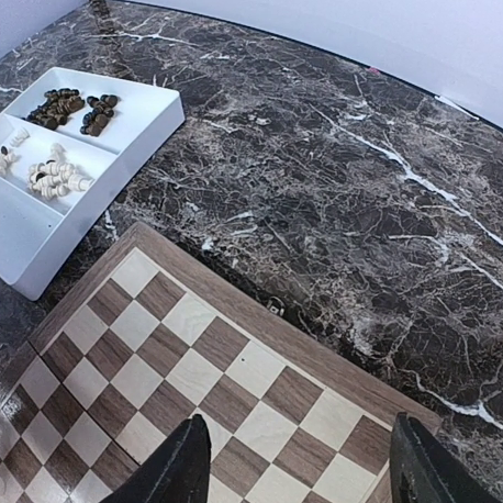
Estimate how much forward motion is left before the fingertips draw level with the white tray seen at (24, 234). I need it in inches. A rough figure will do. 9 in
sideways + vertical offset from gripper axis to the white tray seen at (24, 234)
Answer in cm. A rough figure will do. left: 29 cm and down: 4 cm
